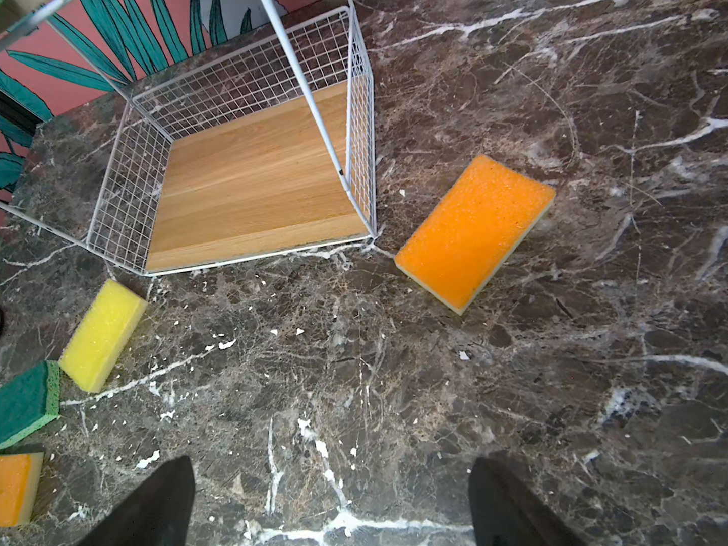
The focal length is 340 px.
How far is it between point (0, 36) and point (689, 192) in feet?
1.447

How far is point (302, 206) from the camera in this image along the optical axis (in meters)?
0.359

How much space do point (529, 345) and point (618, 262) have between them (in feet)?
0.284

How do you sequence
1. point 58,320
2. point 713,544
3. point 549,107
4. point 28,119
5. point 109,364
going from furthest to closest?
1. point 28,119
2. point 58,320
3. point 109,364
4. point 549,107
5. point 713,544

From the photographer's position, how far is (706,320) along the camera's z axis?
0.817ft

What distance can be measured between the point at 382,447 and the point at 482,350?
107mm

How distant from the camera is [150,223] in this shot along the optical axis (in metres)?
0.445

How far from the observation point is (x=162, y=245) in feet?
1.322

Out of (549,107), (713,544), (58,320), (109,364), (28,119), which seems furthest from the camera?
(28,119)

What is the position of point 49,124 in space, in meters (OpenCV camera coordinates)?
(-0.647, -0.285, 0.638)

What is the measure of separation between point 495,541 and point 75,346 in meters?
0.486

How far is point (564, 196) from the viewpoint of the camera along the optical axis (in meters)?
0.302

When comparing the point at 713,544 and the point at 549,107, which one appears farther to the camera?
the point at 549,107

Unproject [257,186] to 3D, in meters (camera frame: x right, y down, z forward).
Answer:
(-0.126, -0.094, 0.389)

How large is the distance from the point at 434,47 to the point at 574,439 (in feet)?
1.253

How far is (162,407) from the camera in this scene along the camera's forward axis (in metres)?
0.337

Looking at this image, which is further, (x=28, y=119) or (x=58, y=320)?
(x=28, y=119)

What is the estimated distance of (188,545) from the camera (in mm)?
283

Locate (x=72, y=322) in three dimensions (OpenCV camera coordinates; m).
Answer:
(-0.403, 0.064, 0.425)

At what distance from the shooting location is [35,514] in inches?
13.28

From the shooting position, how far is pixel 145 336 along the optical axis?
378mm

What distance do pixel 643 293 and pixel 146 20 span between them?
73.8 cm

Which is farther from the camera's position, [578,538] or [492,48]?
[492,48]
